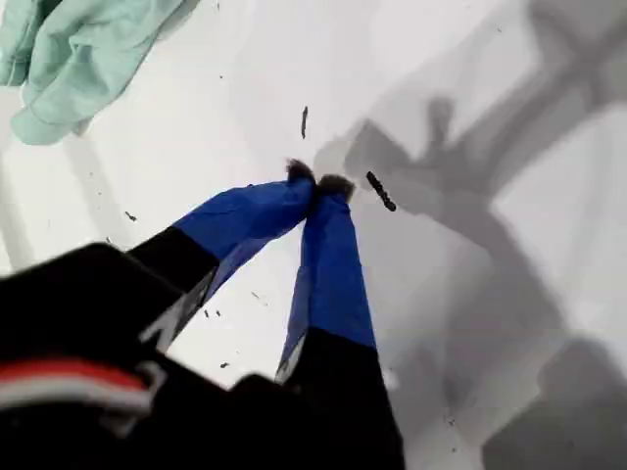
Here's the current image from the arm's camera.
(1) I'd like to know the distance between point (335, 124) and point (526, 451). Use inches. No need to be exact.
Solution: 5 inches
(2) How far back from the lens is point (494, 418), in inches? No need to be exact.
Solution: 7 inches
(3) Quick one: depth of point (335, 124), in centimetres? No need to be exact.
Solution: 18 centimetres
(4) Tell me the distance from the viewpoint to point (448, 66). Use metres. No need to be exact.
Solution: 0.15 metres
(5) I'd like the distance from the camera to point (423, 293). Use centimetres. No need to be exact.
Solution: 17 centimetres
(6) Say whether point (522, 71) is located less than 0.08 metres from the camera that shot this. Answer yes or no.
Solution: no
